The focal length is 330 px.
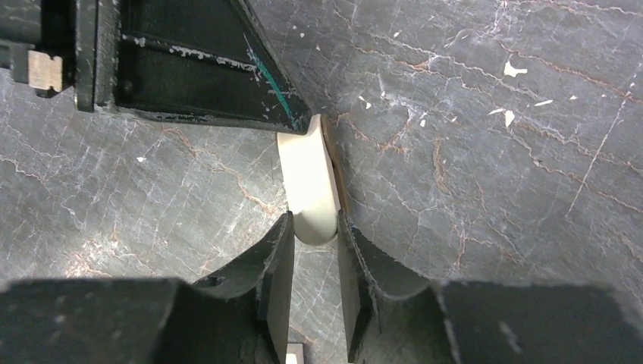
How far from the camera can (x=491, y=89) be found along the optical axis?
0.555 feet

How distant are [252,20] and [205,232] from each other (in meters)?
0.13

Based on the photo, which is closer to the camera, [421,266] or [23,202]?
[421,266]

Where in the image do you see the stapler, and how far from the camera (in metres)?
(307,186), 0.153 metres

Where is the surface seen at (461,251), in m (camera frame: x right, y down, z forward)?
(0.072, 0.035, 0.166)

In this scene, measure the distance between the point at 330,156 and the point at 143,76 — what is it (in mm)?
86

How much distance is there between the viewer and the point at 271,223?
0.19m

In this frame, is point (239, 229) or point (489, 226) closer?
point (489, 226)

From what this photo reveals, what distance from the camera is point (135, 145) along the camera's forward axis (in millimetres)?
218

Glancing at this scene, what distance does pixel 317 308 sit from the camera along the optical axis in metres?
0.18

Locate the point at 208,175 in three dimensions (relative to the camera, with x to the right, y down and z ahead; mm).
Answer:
(-69, -5, 203)

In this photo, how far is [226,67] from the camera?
0.409 ft

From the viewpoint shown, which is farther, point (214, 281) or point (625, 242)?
point (625, 242)

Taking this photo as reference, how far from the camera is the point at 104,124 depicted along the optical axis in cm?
22.6

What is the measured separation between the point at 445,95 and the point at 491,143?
3.5 cm

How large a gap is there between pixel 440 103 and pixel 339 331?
134 millimetres

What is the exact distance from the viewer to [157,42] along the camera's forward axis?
0.11 metres

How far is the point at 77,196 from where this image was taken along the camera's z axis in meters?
0.23
